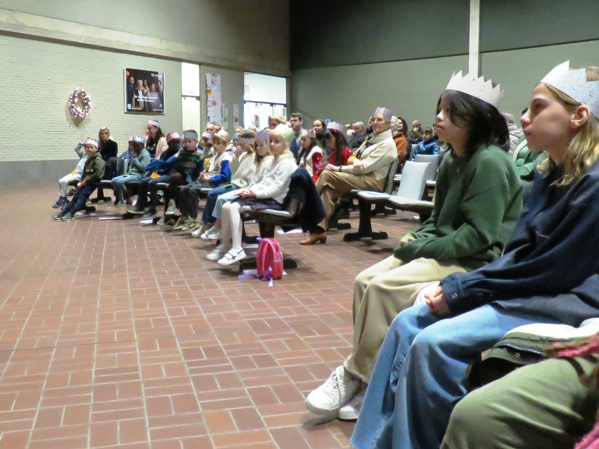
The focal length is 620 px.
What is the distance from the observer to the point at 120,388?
118 inches

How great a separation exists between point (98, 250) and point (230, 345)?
3.38 meters

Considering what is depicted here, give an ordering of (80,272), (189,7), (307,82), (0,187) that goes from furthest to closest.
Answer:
(307,82) → (189,7) → (0,187) → (80,272)

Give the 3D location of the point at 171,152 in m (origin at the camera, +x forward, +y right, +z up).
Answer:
(8.85, -1.86, 1.05)

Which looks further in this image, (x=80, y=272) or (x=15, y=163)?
(x=15, y=163)

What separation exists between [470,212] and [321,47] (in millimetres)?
19862

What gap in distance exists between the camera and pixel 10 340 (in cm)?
361

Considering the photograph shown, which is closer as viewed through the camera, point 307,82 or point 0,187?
point 0,187

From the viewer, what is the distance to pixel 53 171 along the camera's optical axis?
1410 cm

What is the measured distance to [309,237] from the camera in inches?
288

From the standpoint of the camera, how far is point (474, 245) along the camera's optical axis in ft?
8.55

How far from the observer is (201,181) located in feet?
26.7

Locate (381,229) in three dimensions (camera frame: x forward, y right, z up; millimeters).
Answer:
(8315, 1044, -65)

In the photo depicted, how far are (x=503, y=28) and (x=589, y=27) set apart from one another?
2169 millimetres

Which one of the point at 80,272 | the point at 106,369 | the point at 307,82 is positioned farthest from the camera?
the point at 307,82

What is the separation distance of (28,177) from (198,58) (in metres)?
6.81

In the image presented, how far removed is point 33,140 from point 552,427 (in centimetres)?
1403

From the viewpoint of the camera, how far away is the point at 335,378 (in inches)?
109

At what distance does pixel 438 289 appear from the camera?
2263 mm

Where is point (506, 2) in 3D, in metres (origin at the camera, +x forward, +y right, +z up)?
(18.22, 5.75, 6.28)

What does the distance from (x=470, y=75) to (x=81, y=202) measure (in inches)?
297

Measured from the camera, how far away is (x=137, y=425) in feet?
8.65
